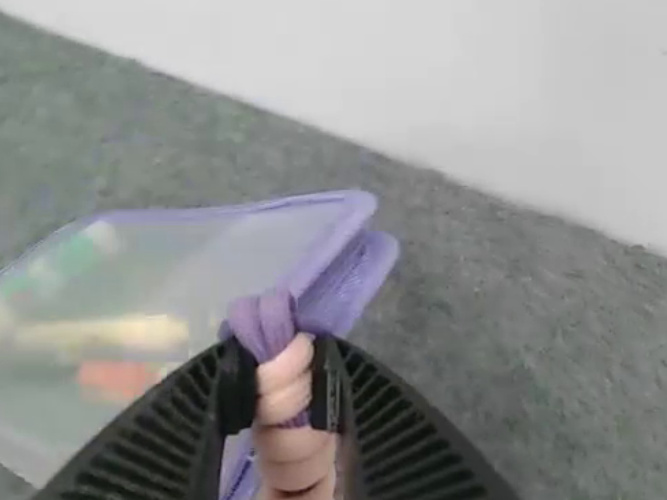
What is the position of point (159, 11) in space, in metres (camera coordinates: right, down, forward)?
(-0.108, -0.148, 0.380)

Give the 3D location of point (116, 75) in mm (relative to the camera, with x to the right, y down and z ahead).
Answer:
(-143, -115, 404)

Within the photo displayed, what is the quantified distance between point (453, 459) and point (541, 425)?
263 mm

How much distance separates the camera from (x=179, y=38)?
0.392 metres

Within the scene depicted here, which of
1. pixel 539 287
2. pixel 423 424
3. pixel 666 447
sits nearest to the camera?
pixel 423 424

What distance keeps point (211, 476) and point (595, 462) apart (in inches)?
11.39

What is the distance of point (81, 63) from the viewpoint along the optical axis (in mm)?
403

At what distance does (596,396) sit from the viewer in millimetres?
349

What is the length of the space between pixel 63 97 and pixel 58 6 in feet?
0.213

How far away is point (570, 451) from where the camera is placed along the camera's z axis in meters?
0.329

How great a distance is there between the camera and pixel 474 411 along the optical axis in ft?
1.083

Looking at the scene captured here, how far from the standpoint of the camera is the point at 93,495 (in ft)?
0.279

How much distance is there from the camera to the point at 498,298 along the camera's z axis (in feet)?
1.219

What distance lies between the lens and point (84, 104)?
0.386 m

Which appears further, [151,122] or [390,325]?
[151,122]

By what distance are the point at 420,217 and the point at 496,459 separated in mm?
150

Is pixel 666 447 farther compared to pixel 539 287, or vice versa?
pixel 539 287

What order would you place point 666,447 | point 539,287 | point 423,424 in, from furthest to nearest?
1. point 539,287
2. point 666,447
3. point 423,424

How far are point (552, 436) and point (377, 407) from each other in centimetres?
25.6

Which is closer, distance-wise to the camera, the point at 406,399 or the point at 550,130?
the point at 406,399

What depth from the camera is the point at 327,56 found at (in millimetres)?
373

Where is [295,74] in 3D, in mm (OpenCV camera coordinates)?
(-24, -112, 390)

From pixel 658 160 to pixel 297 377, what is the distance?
1.041 ft
